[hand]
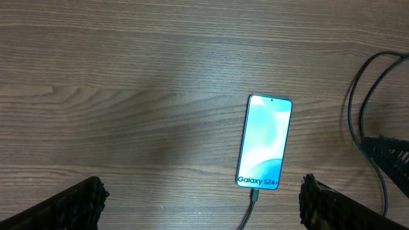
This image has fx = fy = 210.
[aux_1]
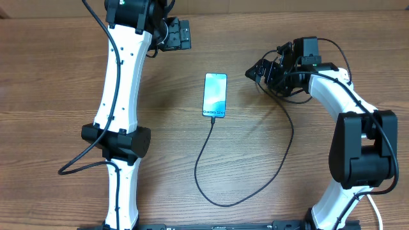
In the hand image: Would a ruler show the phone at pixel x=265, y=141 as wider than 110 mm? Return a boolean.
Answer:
false
